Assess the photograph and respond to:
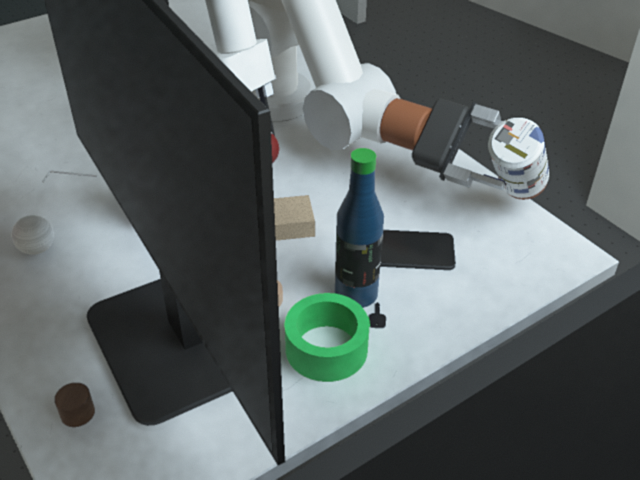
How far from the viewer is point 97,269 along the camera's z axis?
1.101m

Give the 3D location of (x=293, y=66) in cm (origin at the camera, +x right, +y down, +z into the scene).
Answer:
(-4.6, -30.3, 135.8)

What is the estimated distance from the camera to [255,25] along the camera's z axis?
1.274m

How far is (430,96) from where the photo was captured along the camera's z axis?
3.041m

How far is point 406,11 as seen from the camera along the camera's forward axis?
11.779 ft

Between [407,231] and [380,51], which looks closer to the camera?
[407,231]

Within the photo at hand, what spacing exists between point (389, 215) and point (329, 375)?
332 mm

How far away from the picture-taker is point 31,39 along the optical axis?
63.19 inches

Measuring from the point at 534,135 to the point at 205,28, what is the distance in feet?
2.840

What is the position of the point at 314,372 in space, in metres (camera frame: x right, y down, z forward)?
(-0.007, 0.161, 0.947)

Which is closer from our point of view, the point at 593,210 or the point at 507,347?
the point at 507,347

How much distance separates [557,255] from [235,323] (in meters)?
0.622

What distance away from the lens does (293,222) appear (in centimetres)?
113.0

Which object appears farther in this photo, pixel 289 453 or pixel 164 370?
pixel 164 370

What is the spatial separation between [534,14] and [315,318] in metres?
2.858

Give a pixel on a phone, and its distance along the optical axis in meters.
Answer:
[418,250], 1.122 meters

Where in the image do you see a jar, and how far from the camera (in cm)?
[519, 157], 103.0 cm

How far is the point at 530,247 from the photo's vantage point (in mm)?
1140

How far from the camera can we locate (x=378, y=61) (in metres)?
3.244
